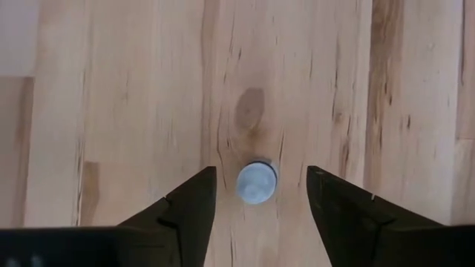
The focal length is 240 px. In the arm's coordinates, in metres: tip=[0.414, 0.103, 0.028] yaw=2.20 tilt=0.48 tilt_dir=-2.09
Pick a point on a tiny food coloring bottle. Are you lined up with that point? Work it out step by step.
Tiny food coloring bottle: at (257, 182)
Spot straight below the gripper: (265, 174)
Error right in the image ≈ -0.003 m
Error up in the image ≈ -0.003 m
Image right, in the arm's axes = (cos(yaw), sin(yaw)) = (cos(2.20), sin(2.20)) = (-0.589, 0.808)
Image up, in the arm's axes = (-sin(yaw), cos(yaw)) = (-0.808, -0.589)
Move = error right * image right + error up * image up = -0.003 * (-0.589, 0.808) + (-0.003) * (-0.808, -0.589) = (0.004, -0.001) m
New position = tip + move = (0.414, 0.103) + (0.004, -0.001) = (0.418, 0.102) m
Length of the move = sqrt(0.004^2 + (-0.001)^2) = 0.004 m
Lined up (within 0.02 m)? 0.004 < 0.02, so yes
